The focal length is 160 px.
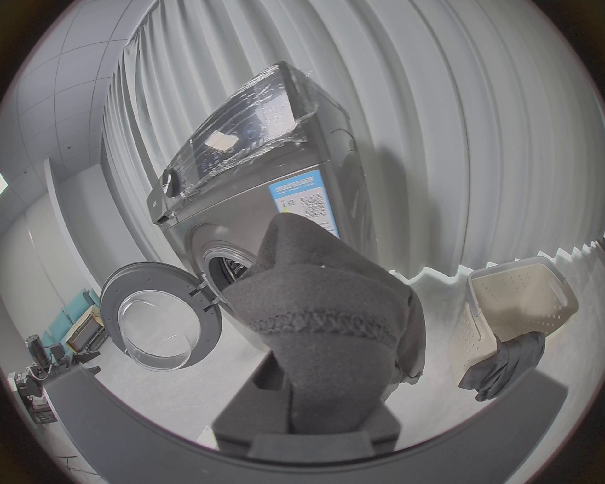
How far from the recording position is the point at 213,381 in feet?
2.038

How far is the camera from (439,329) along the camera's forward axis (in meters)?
0.522

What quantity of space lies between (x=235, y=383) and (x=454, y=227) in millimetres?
1265

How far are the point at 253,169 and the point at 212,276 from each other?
407mm

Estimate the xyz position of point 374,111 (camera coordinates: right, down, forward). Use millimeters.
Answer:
(278, -510, 503)

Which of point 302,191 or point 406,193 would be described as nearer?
point 302,191

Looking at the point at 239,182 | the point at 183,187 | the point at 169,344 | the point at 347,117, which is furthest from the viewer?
the point at 169,344

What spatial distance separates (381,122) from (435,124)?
0.224 metres

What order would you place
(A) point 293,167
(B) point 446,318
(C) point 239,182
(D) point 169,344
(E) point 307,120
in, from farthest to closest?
(B) point 446,318
(D) point 169,344
(C) point 239,182
(A) point 293,167
(E) point 307,120

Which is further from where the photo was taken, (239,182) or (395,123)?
(395,123)

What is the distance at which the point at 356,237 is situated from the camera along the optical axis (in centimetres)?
24.3

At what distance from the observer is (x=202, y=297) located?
482 mm

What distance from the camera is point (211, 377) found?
64.4 centimetres

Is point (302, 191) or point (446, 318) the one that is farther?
point (446, 318)

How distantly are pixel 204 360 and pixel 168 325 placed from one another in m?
0.542

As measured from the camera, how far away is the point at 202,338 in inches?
19.71

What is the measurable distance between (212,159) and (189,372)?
45.87 inches

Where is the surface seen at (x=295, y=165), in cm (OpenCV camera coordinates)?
(-0.8, -8.4, 16.9)

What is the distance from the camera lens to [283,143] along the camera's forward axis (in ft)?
0.505

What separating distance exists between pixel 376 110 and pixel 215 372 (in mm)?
1453

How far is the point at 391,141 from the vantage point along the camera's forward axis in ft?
1.721

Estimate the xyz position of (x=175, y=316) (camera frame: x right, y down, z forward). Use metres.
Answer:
(-0.443, 0.258, 0.442)

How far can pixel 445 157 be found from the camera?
18.73 inches
